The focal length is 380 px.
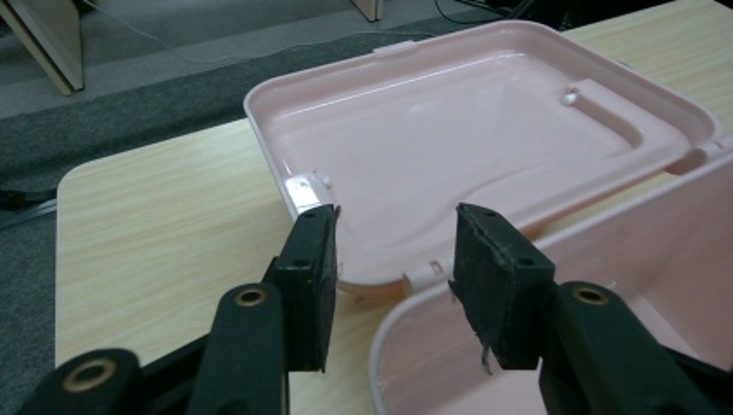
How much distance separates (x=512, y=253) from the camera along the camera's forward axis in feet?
0.248

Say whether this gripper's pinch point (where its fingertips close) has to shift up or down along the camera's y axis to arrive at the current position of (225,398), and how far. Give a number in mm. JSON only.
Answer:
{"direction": "down", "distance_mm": 17}

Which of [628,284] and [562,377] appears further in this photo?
[628,284]

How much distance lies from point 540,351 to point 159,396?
0.228 ft

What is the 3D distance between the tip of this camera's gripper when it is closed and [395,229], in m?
0.078

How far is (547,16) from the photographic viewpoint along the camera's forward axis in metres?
1.301

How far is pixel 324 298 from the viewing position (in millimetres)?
78

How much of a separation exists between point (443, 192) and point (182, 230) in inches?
7.85

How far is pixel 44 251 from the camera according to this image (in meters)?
0.967

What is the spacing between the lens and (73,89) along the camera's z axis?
1.318 metres

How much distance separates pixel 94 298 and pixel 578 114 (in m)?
0.342

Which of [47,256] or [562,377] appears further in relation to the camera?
[47,256]

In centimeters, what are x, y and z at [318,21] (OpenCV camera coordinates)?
(-20.5, -80.4, 161.4)

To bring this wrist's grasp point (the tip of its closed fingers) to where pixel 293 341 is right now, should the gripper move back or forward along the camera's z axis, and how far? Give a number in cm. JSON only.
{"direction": "back", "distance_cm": 3.9}

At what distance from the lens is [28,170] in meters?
1.121

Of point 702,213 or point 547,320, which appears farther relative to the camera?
point 702,213

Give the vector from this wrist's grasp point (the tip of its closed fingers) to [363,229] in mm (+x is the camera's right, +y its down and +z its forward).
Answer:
(-11, 3, 79)

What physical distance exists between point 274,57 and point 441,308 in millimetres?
1510

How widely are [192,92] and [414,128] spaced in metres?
1.328

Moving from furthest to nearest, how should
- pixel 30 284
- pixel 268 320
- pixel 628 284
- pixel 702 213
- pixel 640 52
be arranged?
pixel 30 284
pixel 640 52
pixel 628 284
pixel 702 213
pixel 268 320

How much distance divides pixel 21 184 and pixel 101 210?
1.135m

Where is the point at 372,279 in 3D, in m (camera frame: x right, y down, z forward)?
(0.003, 0.031, 0.161)

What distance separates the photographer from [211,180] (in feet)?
1.021

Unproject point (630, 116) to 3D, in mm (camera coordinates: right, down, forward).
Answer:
(155, -54, 220)

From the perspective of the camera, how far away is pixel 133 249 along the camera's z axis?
10.79 inches

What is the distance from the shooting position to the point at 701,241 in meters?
0.213

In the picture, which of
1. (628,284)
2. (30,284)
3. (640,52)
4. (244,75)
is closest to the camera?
(628,284)
